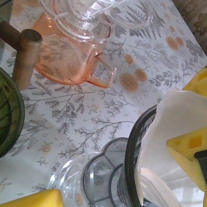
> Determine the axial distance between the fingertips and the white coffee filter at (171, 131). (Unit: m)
0.066 metres along the approach axis.
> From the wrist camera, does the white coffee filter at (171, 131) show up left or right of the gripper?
Right!
